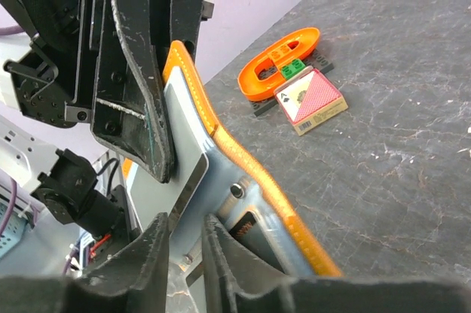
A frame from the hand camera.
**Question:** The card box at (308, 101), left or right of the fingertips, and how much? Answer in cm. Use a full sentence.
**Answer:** In the left-right direction, the card box at (308, 101) is displaced from the claw by 15.3 centimetres right.

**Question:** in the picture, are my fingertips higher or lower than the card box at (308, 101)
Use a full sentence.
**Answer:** The fingertips are lower in the picture.

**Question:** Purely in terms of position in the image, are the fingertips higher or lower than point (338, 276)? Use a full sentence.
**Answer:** The fingertips are higher in the image.

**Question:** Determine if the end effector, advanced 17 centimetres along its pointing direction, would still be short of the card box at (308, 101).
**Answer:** Yes

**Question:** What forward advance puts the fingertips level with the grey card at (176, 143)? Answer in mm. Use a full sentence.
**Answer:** The approach-axis offset between the TCP and the grey card at (176, 143) is 25 millimetres.

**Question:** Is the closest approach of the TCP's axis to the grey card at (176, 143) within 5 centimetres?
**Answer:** Yes

